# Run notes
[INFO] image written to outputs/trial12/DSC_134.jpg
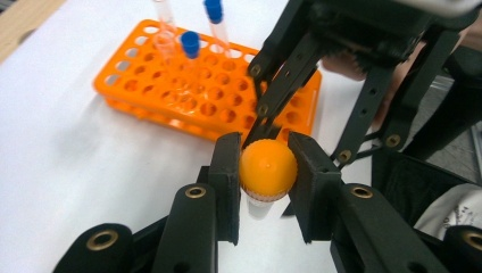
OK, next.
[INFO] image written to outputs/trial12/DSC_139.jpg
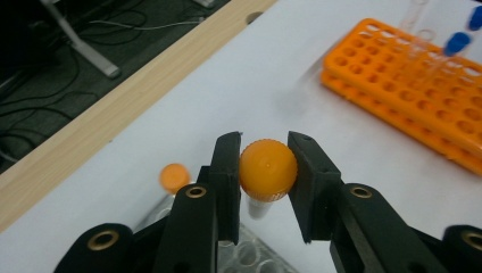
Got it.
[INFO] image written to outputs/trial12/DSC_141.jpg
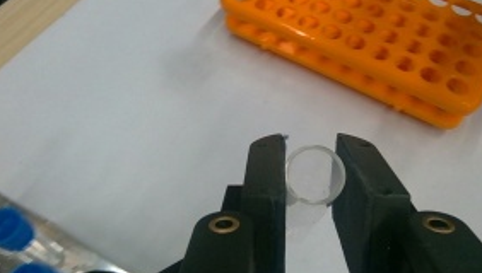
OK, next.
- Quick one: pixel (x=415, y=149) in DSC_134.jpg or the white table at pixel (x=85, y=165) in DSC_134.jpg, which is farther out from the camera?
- pixel (x=415, y=149) in DSC_134.jpg
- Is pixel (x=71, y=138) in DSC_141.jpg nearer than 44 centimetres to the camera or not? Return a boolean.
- true
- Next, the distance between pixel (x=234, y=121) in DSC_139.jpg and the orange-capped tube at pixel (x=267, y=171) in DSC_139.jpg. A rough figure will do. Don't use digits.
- twenty-six centimetres
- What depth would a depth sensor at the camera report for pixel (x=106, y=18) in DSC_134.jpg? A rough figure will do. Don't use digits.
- thirty-eight centimetres
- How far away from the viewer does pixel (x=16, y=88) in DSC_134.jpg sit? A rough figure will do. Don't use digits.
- thirty-one centimetres
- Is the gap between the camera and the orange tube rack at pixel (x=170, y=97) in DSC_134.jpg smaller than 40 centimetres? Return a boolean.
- true
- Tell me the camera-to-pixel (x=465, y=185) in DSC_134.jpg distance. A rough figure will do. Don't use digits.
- thirty-nine centimetres
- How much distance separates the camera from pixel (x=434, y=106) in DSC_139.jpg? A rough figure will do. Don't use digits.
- twenty-nine centimetres
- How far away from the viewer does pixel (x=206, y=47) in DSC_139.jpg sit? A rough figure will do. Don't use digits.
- forty-five centimetres
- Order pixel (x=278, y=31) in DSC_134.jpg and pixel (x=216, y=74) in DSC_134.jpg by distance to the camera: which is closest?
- pixel (x=278, y=31) in DSC_134.jpg
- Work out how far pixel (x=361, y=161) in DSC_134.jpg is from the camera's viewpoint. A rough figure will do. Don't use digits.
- thirty centimetres
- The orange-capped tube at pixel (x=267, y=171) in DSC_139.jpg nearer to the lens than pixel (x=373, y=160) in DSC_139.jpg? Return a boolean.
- true
